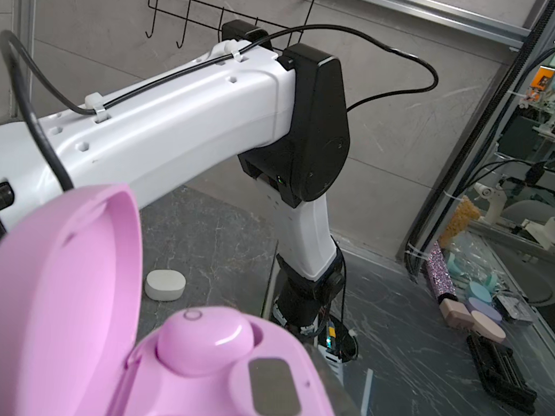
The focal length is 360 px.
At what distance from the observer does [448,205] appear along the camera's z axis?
0.81 m

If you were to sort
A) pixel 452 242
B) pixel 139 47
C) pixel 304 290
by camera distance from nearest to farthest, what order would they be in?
pixel 304 290 < pixel 139 47 < pixel 452 242

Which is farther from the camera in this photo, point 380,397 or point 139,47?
point 139,47

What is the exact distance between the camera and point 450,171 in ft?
2.57

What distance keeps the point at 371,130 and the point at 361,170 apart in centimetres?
8.6

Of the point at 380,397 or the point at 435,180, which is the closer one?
the point at 380,397

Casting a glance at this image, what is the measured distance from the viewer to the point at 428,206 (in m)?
0.82

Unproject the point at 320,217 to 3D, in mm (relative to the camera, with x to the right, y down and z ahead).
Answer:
(45, 7, 417)

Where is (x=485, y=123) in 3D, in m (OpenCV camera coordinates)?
(0.380, -0.153, 0.724)

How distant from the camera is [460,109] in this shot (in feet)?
2.45

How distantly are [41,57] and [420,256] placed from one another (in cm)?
100.5

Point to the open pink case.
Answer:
(54, 363)

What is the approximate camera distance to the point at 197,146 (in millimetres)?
205

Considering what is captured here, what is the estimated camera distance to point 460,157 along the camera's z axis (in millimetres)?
764

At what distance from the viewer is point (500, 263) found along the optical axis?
1.07 metres

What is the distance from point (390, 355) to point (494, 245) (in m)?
0.78

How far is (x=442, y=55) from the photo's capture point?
2.325ft

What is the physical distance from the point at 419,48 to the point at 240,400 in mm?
765
